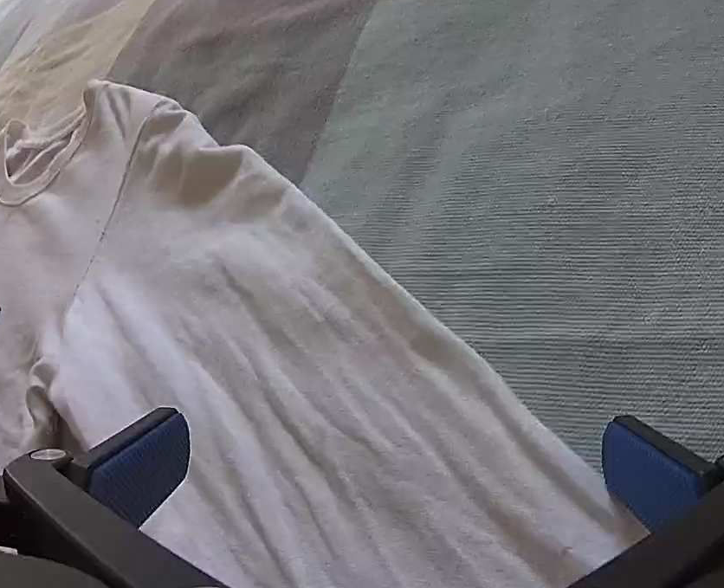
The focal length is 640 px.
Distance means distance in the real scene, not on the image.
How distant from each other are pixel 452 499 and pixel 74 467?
100 mm

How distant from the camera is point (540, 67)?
0.706 ft

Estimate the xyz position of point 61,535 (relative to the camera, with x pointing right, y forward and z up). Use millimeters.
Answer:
(-36, 66, -29)

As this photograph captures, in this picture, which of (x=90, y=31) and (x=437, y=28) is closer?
(x=437, y=28)

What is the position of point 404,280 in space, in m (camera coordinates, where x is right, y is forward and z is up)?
(0.013, 0.202, 0.004)

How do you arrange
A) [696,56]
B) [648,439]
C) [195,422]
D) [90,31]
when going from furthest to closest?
[90,31]
[195,422]
[696,56]
[648,439]

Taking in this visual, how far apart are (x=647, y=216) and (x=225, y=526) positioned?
0.513ft

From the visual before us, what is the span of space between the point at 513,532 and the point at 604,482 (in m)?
0.025

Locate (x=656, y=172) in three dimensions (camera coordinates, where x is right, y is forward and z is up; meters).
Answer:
(0.086, 0.174, 0.035)

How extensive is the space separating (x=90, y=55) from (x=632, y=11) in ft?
1.410

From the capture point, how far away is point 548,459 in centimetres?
15.2

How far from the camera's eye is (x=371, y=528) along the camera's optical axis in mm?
167

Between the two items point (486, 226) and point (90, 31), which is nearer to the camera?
point (486, 226)

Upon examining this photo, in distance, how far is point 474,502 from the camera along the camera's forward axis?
156 mm

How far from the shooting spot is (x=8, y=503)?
0.077 m

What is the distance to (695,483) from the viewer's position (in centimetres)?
8.7

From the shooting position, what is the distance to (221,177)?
0.275 m

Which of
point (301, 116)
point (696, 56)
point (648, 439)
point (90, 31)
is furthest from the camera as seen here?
point (90, 31)

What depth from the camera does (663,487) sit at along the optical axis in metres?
0.098

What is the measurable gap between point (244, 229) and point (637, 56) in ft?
0.529

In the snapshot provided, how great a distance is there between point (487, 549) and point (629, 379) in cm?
5.5

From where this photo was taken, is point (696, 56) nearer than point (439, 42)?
Yes

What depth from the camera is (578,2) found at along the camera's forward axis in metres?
0.220
